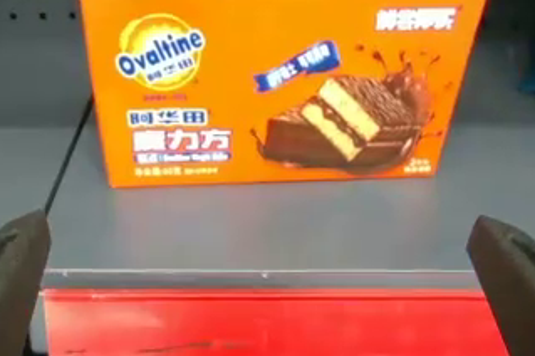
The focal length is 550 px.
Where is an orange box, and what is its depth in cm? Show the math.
Position in the image: (277, 69)
Edge pixels: (90, 75), (463, 70)
Span in pixels = √((463 − 90)² + (75 − 70)²) = 373 px
Actual span ≈ 21.2 cm
Depth = focal length × actual span ÷ span in pixels = 550 × 21.2 ÷ 373 = 31.3 cm
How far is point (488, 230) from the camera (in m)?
0.12
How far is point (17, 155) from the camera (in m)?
0.34
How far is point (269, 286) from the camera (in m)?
0.27
